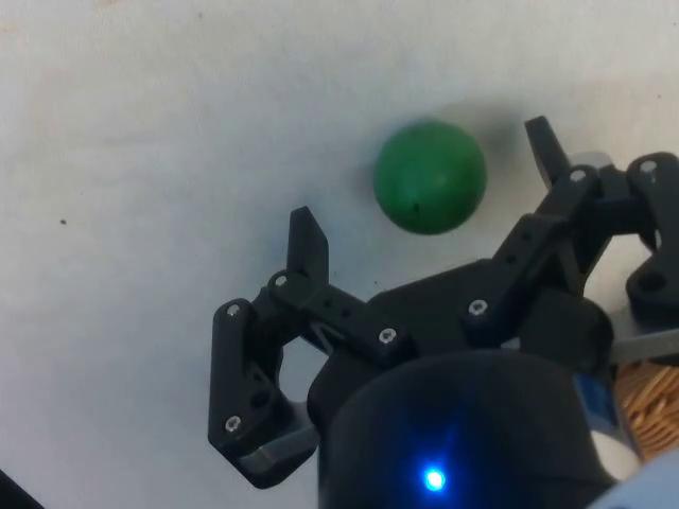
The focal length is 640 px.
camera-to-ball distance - 230 millimeters
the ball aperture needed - 43 millimeters
